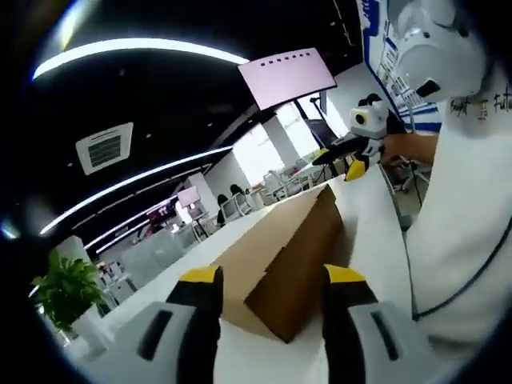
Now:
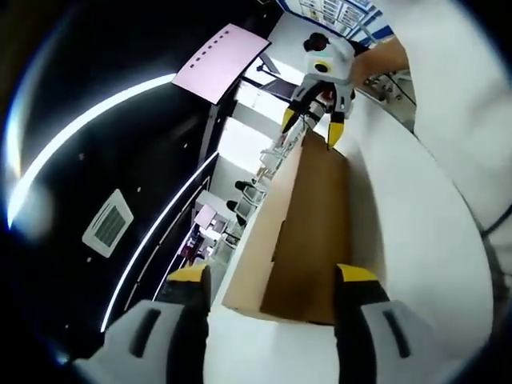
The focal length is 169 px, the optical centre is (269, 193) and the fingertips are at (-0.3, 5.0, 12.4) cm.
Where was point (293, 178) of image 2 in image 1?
[301, 218]
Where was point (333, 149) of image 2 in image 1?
[335, 206]
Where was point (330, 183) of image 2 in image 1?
[323, 236]
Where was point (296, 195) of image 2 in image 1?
[298, 232]
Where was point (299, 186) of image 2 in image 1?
[303, 227]
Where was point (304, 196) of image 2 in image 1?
[303, 235]
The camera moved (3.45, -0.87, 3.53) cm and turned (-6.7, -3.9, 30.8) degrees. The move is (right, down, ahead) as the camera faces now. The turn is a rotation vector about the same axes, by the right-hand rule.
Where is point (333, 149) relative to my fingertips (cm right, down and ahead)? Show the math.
Same point in image 1: (335, 206)
Lens distortion: small
With the camera's turn undone = (335, 206) rotated by (6.7, 3.9, -30.8) degrees = (341, 147)
Disparity in x = 341 - 333 = 8 px, too small to triangulate
Depth by eye ≈ 29.5 cm
Right of the camera ≈ 12.1 cm
Down from the camera ≈ -8.4 cm
Offset = (right, down, depth) - fingertips = (12.1, -8.4, 29.5) - (-0.3, 5.0, 12.4) = (12.4, -13.4, 17.1) cm
Would the fingertips close on that exact spot? no
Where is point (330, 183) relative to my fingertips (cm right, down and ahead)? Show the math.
Same point in image 1: (323, 236)
Lens distortion: too large to triangulate
Depth by eye ≈ 22.3 cm
Right of the camera ≈ 8.6 cm
Down from the camera ≈ -1.4 cm
Offset = (right, down, depth) - fingertips = (8.6, -1.4, 22.3) - (-0.3, 5.0, 12.4) = (8.9, -6.4, 9.9) cm
Would the fingertips close on that exact spot? no
